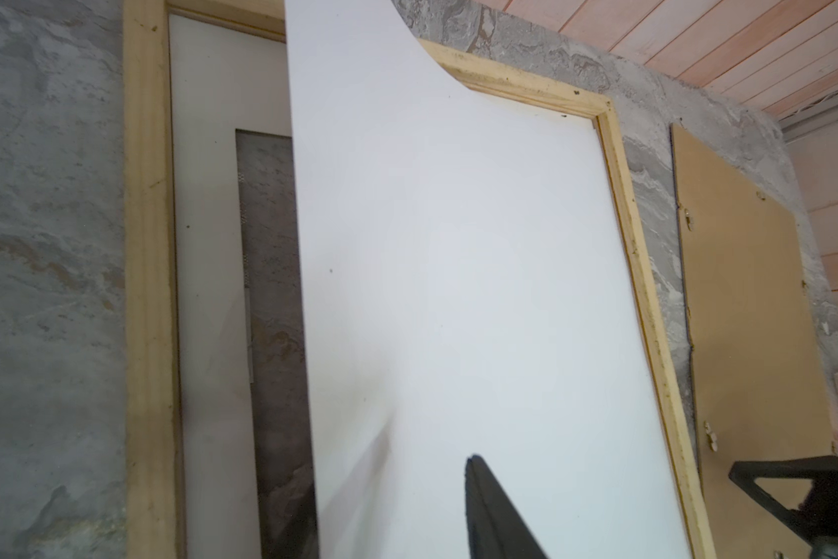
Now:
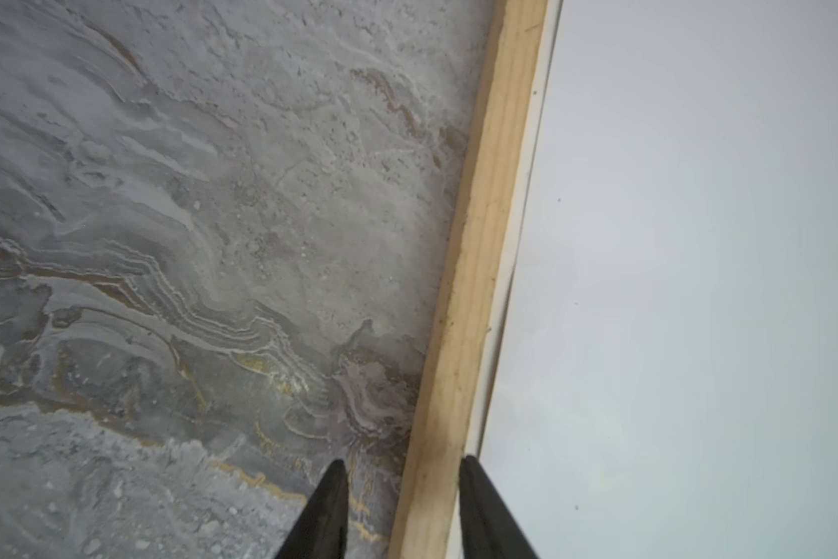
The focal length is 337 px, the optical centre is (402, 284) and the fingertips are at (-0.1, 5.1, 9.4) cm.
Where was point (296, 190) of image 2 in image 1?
out of view
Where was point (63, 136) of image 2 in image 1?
out of view
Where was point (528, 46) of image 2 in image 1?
[155, 199]
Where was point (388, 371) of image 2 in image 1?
[99, 527]
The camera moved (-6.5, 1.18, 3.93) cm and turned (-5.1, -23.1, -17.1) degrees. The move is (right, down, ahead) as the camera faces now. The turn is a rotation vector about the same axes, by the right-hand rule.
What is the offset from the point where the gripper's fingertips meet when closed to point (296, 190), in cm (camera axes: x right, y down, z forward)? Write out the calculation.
Match in image 1: out of view, so can't triangulate
Depth by eye ≈ 12.4 cm
Right of the camera ≈ -3.9 cm
Down from the camera ≈ -3.3 cm
From the fingertips = (right, down, depth) - fingertips = (-3.9, -3.3, 12.4) - (-0.1, 5.1, 9.4) = (-3.8, -8.4, 3.0) cm
If I closed now, would that point be between the fingertips? no
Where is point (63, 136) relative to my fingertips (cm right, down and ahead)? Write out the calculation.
Match in image 1: out of view, so can't triangulate
Depth by eye ≈ 11.9 cm
Right of the camera ≈ -12.0 cm
Down from the camera ≈ -4.9 cm
From the fingertips = (right, down, depth) - fingertips = (-12.0, -4.9, 11.9) - (-0.1, 5.1, 9.4) = (-11.9, -10.0, 2.5) cm
If I closed now, would that point be between the fingertips? no
